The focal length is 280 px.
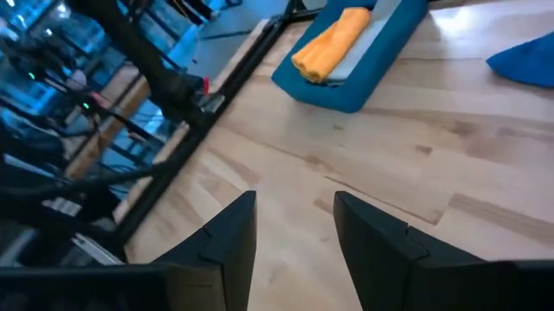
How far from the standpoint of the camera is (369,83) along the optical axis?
43.7 centimetres

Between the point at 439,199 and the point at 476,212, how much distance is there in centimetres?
3.6

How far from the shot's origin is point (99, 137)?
1.50 m

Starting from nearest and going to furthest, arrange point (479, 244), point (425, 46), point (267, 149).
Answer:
point (479, 244) → point (425, 46) → point (267, 149)

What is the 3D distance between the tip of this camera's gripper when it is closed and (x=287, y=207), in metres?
0.33

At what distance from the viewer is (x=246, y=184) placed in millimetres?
524

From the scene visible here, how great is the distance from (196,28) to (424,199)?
501.1 cm

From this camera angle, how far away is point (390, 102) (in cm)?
42.0

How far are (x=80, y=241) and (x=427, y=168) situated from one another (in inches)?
26.85

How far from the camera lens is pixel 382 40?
1.387 ft

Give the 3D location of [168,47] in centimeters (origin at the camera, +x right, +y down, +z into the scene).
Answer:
(-167.7, -166.9, 437.4)

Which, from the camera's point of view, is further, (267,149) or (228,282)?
(267,149)

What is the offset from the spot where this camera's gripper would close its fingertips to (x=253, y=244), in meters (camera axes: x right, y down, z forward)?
(-0.018, 0.011, -0.018)

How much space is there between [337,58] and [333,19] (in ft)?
0.42

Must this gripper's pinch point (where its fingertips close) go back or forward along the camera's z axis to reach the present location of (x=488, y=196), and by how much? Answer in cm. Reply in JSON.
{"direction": "forward", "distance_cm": 17.0}

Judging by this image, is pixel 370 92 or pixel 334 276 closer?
pixel 334 276

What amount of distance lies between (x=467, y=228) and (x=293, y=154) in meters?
0.28

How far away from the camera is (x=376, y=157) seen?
15.11 inches

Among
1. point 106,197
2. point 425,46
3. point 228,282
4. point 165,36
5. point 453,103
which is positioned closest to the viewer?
point 228,282

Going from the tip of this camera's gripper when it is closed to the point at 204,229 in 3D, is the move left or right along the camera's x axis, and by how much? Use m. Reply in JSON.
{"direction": "left", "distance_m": 0.029}

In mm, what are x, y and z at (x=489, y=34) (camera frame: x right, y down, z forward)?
(288, -162, 376)

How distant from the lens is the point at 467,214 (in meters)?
0.28

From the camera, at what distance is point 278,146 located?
52.7 cm

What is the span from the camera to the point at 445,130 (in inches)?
13.54

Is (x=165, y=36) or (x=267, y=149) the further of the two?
(x=165, y=36)

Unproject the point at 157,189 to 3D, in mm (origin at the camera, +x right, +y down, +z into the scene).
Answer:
(-294, 86, 695)

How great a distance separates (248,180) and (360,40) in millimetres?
320
